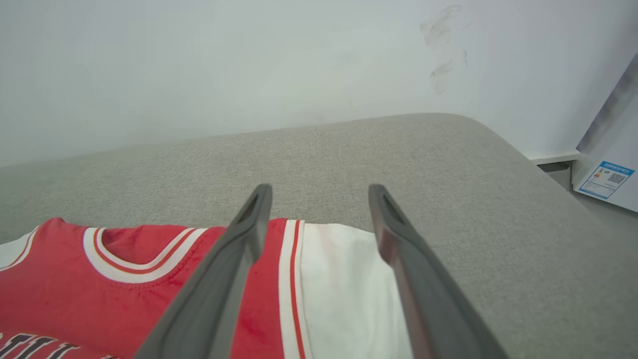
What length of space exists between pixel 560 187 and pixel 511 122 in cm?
46.0

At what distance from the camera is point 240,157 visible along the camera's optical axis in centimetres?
35.0

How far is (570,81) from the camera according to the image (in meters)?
0.58

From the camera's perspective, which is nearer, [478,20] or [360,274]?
[360,274]

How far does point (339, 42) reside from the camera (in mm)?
483

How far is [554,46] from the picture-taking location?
1.715 ft

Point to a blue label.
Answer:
[605, 182]

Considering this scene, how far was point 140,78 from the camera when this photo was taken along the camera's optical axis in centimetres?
49.0

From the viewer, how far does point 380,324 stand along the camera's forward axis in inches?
6.90

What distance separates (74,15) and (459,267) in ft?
2.31

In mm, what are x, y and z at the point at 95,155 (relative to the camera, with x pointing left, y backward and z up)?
(389, -411, 38)

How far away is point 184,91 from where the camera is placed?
0.51 m

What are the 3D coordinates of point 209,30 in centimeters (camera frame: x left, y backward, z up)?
(20.4, -44.8, 27.7)

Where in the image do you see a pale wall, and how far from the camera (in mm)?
[249,65], 495 mm

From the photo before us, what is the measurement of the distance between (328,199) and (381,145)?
0.433ft

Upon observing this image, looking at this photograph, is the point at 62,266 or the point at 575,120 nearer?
the point at 62,266

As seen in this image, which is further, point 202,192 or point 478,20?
point 478,20

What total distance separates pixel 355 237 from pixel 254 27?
435 mm

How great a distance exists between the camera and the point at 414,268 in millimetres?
72
